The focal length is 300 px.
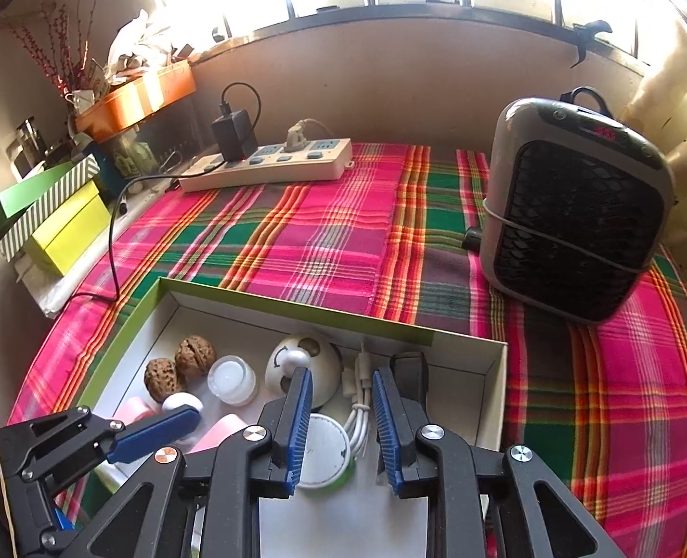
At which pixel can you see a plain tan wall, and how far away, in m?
[390, 85], 0.379 m

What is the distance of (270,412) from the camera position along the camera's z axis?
0.087 metres

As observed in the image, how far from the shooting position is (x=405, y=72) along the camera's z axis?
357mm

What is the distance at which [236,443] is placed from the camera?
68 millimetres

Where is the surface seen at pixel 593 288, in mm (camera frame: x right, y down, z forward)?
(148, 2, 130)

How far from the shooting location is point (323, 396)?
149 millimetres

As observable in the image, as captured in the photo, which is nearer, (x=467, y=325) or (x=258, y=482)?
(x=258, y=482)

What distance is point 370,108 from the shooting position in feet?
1.365

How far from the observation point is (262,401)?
0.516 ft

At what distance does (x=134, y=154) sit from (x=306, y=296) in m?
0.480

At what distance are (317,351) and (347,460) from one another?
0.206 feet

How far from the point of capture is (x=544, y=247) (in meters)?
0.140

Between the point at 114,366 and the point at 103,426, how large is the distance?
7.8 centimetres

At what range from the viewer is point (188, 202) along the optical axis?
0.367m

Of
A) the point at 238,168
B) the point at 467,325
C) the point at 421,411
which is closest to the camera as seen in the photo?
the point at 421,411

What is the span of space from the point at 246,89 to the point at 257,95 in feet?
0.120

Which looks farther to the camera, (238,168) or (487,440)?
(238,168)

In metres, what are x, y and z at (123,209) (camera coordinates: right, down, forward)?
(-0.382, -0.131, 0.405)
